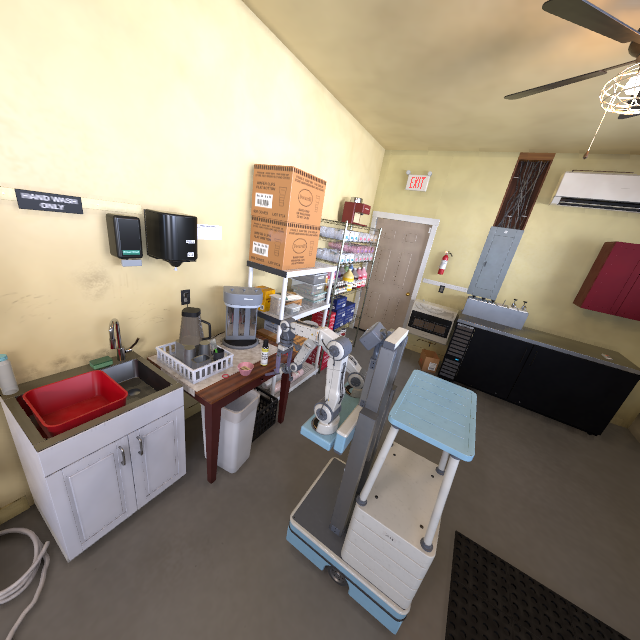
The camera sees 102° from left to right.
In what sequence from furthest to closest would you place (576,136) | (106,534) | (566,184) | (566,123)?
(566,184) → (576,136) → (566,123) → (106,534)

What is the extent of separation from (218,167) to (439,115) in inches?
92.38

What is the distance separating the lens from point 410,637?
126.3cm

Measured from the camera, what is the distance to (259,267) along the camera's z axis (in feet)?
7.359

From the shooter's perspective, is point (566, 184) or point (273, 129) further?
point (566, 184)

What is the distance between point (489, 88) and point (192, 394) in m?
3.196

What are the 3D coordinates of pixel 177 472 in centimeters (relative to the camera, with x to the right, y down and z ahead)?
(-92.4, 98.9, 167.3)

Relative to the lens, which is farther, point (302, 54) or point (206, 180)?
point (302, 54)

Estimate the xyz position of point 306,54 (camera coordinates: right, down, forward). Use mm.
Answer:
(-107, -2100, 2040)

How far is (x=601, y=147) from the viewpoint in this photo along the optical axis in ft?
8.995

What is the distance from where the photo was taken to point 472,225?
365.8 centimetres

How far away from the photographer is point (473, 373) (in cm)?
347.6

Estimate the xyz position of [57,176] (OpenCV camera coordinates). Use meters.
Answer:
(-1.216, -0.665, 1.195)

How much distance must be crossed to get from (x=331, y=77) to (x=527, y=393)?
4053 mm

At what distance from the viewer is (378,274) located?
4552 millimetres

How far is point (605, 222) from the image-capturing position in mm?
2993

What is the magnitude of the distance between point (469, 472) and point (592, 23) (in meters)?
2.798

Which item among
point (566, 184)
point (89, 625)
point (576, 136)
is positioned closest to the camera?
point (89, 625)

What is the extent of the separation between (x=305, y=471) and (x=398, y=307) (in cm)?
322.8

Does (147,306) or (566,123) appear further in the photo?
(566,123)

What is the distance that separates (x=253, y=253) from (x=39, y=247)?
1.304 meters

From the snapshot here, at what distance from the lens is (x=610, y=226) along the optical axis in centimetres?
298.0

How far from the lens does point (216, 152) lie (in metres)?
1.789
